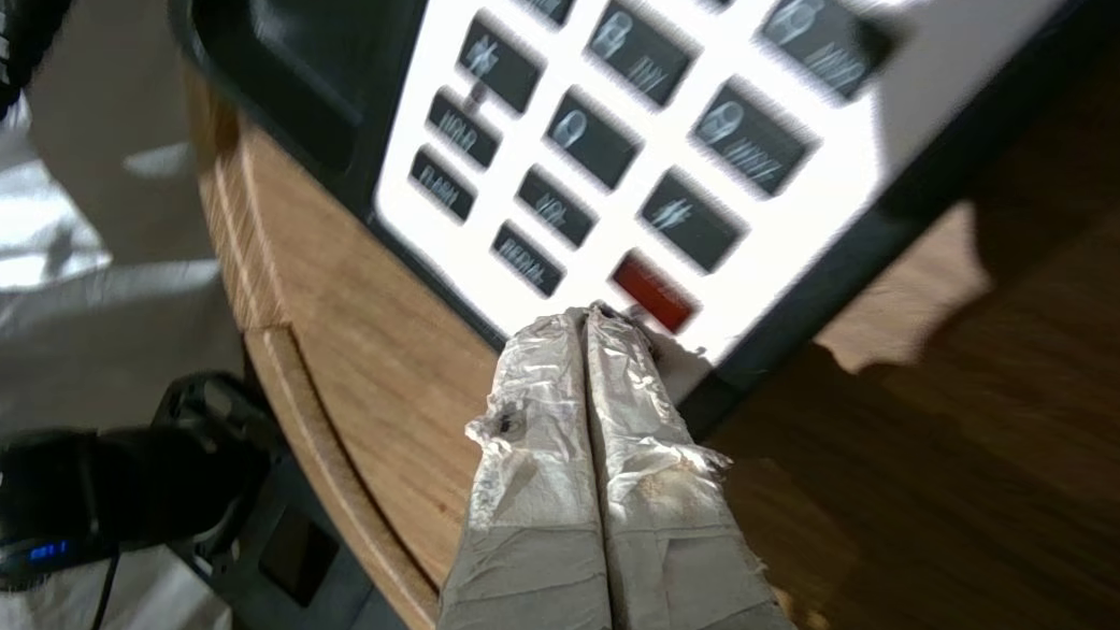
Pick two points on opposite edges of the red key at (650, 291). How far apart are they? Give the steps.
Real size ≈ 1.4 cm
Endpoints: (620, 265), (685, 322)
Apparent size = √((685 - 620)² + (322 - 265)²) = 86 px
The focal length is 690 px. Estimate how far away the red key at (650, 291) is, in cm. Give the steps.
Depth = focal length · real size / apparent size = 690 · 1.4 / 86 = 11.2 cm
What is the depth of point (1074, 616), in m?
0.125
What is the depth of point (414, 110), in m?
0.126
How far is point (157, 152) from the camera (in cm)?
53.4
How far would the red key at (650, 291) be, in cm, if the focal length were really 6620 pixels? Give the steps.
Depth = focal length · real size / apparent size = 6620 · 1.4 / 86 = 107.8 cm
